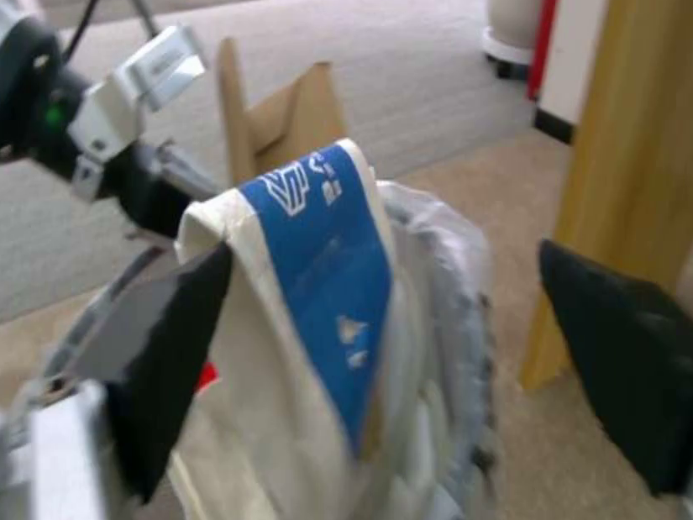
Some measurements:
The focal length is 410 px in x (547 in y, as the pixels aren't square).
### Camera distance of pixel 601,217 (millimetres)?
Approx. 519 mm.

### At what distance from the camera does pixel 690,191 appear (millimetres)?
Approx. 627 mm.

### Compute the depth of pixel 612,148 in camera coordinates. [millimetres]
Approx. 468 mm.

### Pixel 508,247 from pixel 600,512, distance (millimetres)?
Approx. 462 mm.

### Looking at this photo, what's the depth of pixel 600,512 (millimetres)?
Approx. 526 mm.

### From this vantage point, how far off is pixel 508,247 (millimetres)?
Approx. 899 mm.

